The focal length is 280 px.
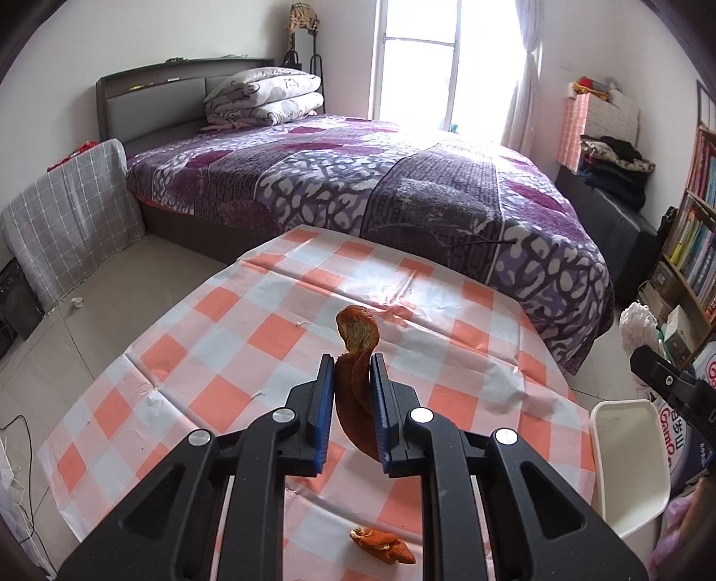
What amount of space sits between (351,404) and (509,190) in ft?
2.32

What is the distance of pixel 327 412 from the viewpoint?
85mm

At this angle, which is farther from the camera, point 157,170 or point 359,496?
point 157,170

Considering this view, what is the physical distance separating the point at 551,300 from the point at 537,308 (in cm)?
3.3

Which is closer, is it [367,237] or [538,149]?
[367,237]

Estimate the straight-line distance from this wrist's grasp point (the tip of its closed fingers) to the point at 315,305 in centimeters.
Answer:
24.4

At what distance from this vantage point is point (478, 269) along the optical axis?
46.7cm

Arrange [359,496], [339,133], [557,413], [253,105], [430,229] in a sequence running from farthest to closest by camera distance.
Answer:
1. [253,105]
2. [339,133]
3. [430,229]
4. [557,413]
5. [359,496]

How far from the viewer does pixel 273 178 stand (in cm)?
58.5

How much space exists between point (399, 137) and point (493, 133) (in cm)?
151.5

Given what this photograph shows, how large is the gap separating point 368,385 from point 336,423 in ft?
0.58

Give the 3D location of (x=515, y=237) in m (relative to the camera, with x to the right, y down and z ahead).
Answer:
(0.298, -0.107, 0.434)

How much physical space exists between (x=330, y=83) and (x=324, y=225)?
241.7cm

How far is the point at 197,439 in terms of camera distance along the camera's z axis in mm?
59

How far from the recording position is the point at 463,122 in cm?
196.3

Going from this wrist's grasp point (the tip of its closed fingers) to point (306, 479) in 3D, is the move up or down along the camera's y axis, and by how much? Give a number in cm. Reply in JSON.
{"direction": "down", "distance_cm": 13.4}

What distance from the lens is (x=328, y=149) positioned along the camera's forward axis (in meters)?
0.74

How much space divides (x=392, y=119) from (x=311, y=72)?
952 mm

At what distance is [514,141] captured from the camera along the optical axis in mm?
1673

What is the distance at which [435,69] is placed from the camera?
5.657 ft

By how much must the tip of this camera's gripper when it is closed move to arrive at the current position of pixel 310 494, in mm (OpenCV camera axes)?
(-38, 145, 69)

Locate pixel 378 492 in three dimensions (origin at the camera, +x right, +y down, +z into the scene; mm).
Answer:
(24, 179, 204)

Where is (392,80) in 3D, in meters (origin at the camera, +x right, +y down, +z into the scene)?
(0.366, -1.971, 1.936)

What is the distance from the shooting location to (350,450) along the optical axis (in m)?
0.24

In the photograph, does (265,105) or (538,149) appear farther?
(538,149)

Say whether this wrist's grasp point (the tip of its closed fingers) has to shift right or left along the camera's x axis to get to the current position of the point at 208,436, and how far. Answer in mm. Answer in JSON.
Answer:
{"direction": "left", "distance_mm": 39}

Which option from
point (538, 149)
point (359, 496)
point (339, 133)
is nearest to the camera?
point (359, 496)
